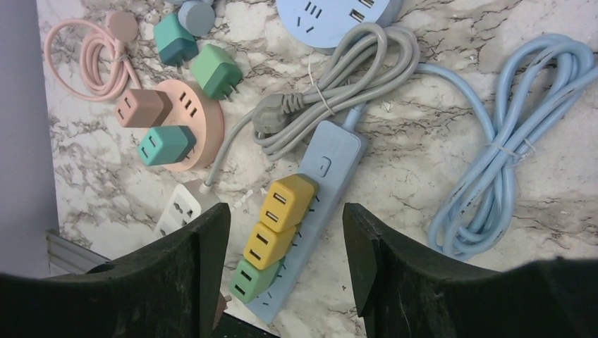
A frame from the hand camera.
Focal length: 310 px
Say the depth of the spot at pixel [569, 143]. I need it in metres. 0.212 metres.
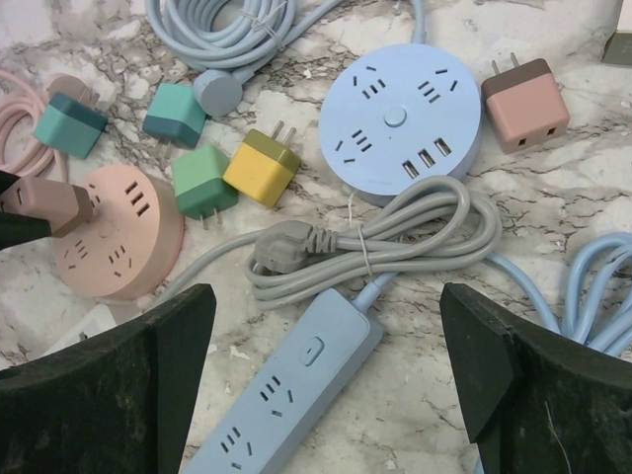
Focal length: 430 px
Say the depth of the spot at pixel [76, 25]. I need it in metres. 0.465 metres.
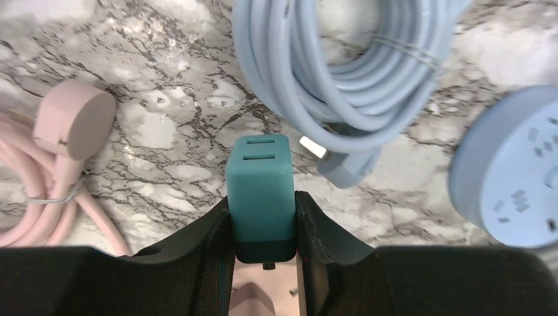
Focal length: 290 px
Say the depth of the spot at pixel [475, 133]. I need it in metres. 0.185 metres.
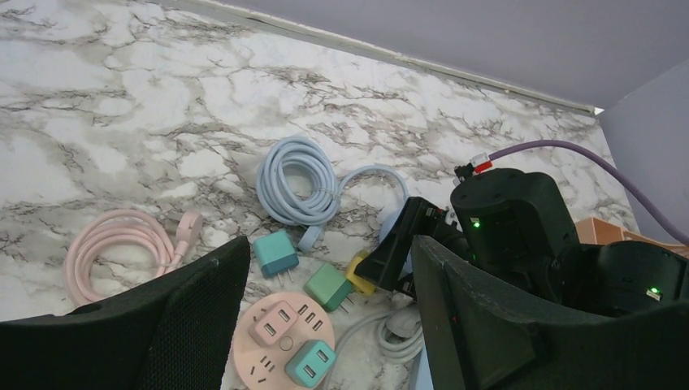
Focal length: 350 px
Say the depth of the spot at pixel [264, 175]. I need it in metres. 0.404 metres.
